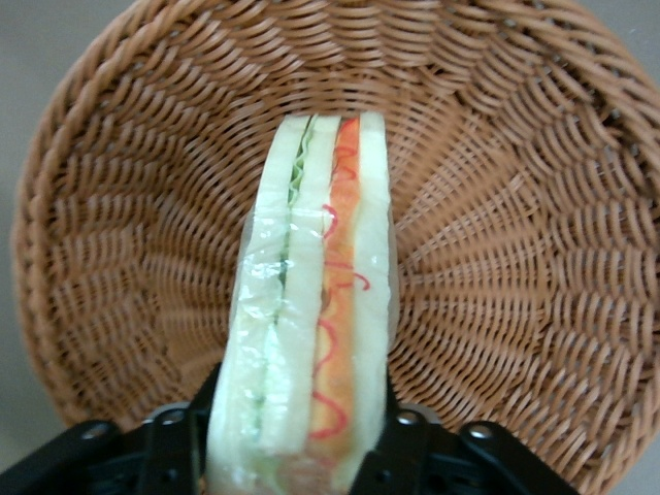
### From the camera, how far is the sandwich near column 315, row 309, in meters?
0.125

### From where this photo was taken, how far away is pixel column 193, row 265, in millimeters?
214

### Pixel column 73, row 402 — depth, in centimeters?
19.0

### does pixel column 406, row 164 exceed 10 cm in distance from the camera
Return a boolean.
True

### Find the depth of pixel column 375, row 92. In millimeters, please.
194

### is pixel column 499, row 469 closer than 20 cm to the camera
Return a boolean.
True

